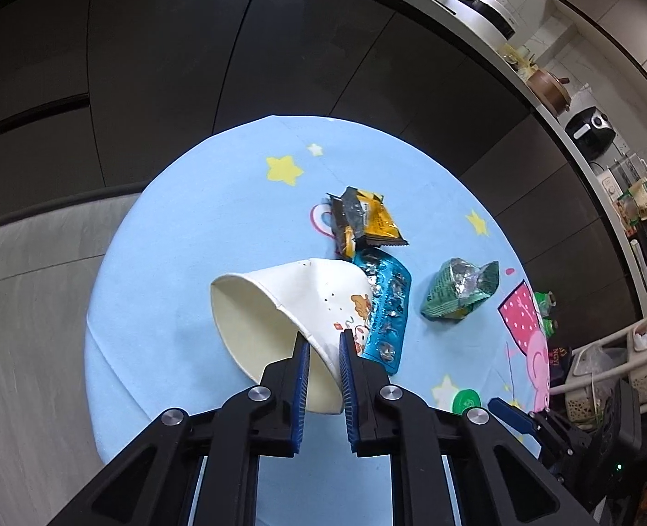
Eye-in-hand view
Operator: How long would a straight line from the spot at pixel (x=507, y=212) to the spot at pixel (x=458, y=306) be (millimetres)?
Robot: About 1389 mm, straight-line.
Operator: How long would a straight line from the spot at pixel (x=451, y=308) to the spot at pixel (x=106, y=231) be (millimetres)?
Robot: About 898 mm, straight-line.
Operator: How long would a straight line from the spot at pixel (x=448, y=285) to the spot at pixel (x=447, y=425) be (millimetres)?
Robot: About 187 mm, straight-line.
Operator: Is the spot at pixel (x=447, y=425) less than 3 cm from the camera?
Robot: no
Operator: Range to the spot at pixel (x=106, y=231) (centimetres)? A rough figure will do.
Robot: Looks like 67 cm.
